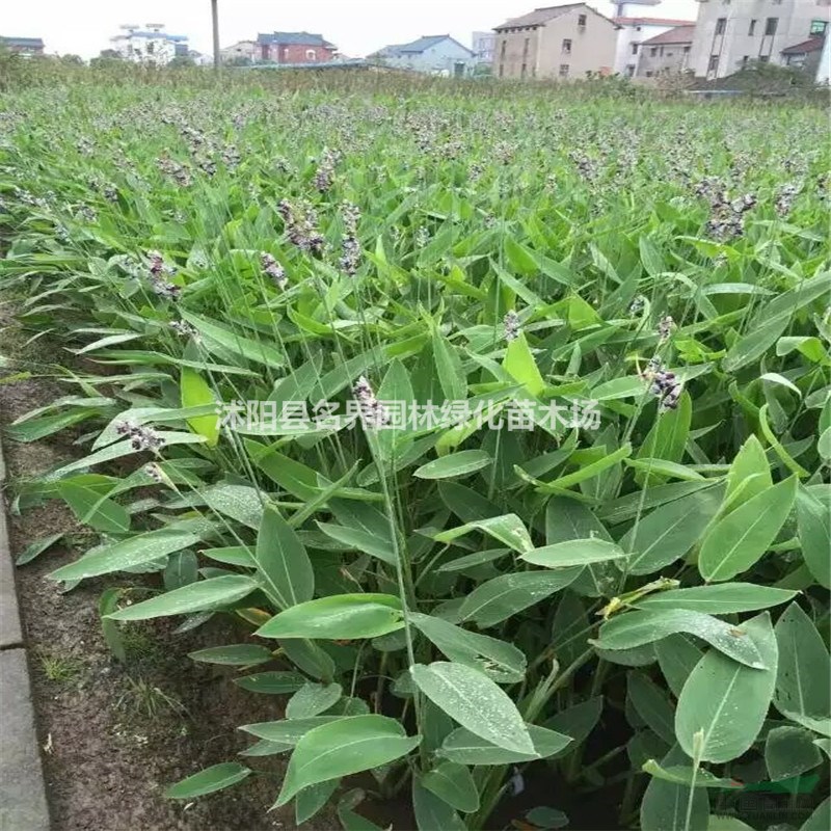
How far into the scene is the flower cluster at (350, 239), counting from the camera in m?
2.66m
What distance separates the spot at pixel (15, 707) from the camera in m?
2.64m
Given 5.5m, is the broad green leaf at (673, 625) nearer the camera than that? Write 1 for yes and 0 for no.
1
From the camera, how far is the spot at pixel (752, 681) in m?
2.57m
Estimate depth: the spot at pixel (349, 504). [m]
2.63m
